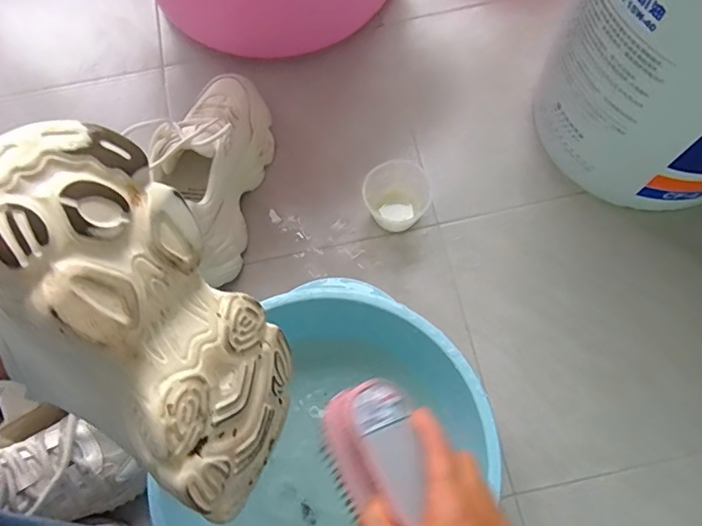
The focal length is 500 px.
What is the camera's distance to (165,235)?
10.65 inches

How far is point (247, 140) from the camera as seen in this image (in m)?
0.569

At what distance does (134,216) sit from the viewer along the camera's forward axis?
10.11 inches

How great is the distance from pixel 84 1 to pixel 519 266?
723 millimetres

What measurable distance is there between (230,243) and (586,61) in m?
0.399

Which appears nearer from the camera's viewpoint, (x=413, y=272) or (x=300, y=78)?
(x=413, y=272)

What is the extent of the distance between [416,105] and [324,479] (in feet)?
1.528

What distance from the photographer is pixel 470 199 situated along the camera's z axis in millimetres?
620

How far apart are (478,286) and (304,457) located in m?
0.263

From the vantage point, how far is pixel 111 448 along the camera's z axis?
46.5 cm

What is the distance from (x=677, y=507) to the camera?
480mm

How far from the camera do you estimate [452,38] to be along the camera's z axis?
0.691 m

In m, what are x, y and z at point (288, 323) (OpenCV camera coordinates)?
(-0.060, 0.058, 0.486)

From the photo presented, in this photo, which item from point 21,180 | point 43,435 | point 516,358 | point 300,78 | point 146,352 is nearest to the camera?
point 21,180

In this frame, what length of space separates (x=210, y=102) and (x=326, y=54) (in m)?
0.188

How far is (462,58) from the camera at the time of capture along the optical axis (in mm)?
681

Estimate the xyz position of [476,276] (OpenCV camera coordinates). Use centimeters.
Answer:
(14.3, 1.5, 57.3)

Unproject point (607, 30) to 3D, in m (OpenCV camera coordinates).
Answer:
(0.219, -0.198, 0.432)

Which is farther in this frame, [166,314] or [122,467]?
[122,467]

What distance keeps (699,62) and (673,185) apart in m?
0.168

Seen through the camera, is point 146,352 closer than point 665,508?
Yes

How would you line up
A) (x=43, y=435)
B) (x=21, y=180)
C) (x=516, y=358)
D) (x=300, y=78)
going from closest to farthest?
(x=21, y=180) < (x=43, y=435) < (x=516, y=358) < (x=300, y=78)

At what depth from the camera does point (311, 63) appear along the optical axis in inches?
26.42
